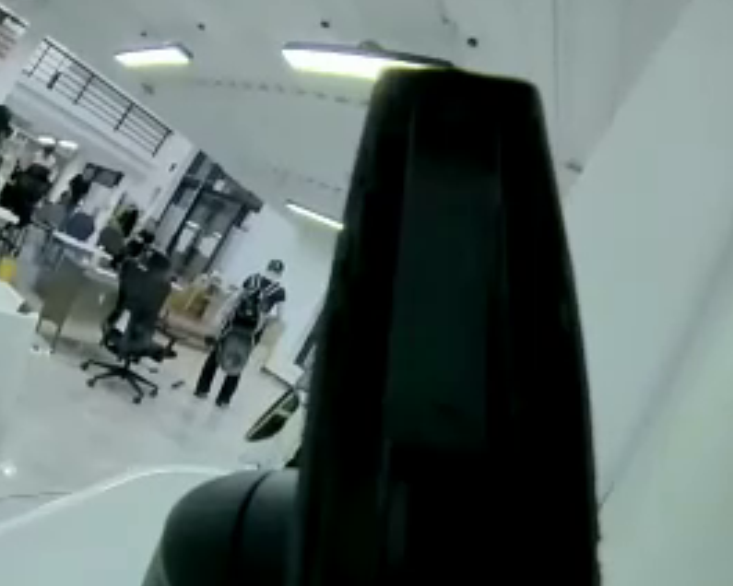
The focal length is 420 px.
**Which is closer to where the photo was taken from, the surface at (720,150) or the surface at (139,427)?**
the surface at (720,150)

**Can you tell how far the surface at (261,145) is from the camera, in meters?**
5.56 m

**Depth estimate for the surface at (294,297), please. Answer in meters.**
7.54 m

